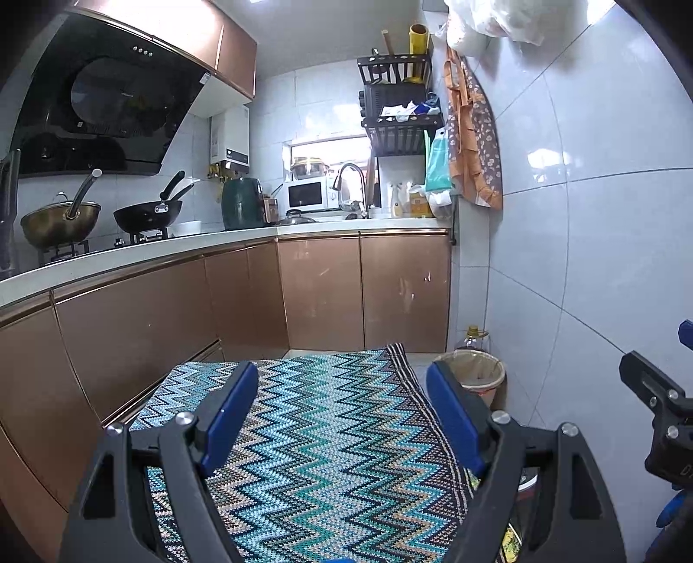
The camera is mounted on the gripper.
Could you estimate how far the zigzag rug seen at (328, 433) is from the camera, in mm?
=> That's 398 mm.
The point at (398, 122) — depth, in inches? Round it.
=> I'd say 43 in.
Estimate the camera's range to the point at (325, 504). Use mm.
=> 260 mm, roughly.
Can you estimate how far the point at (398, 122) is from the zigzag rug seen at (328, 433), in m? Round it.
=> They're about 1.30 m apart.
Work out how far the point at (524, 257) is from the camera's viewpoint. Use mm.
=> Approximately 694 mm.
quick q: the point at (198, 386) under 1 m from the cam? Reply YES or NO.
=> YES
